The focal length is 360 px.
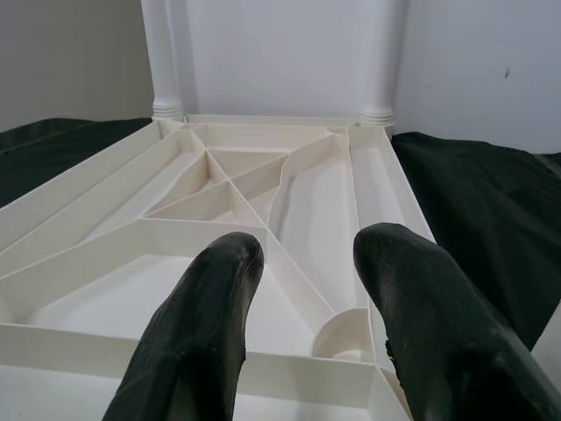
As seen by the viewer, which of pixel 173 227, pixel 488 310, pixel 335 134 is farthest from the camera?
pixel 335 134

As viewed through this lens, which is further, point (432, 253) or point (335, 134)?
point (335, 134)

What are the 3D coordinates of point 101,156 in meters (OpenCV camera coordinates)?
(-0.189, -0.054, 0.370)

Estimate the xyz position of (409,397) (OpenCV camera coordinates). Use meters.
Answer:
(0.027, 0.039, 0.073)

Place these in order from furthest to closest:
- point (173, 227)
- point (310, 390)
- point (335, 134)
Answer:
point (335, 134) → point (173, 227) → point (310, 390)

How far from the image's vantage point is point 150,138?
497 mm

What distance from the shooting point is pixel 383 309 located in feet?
0.290

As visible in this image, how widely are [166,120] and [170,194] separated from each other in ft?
0.872

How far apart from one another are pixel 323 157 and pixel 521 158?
0.274 metres

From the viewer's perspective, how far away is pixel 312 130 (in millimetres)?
496

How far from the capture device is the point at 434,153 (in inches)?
19.80

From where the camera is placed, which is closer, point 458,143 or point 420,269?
point 420,269

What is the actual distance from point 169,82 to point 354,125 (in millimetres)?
297

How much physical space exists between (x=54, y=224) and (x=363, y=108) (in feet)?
1.362

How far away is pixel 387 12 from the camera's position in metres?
0.464

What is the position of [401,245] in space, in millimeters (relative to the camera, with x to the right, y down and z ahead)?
(27, 9, 80)

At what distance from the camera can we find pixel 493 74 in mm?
463

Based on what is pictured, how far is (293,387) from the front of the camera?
0.155 meters

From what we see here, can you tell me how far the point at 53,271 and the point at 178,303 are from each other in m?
0.194

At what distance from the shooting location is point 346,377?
0.150 meters

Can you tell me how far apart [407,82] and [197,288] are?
0.500m

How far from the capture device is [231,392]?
68 mm

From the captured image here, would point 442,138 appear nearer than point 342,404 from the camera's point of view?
No
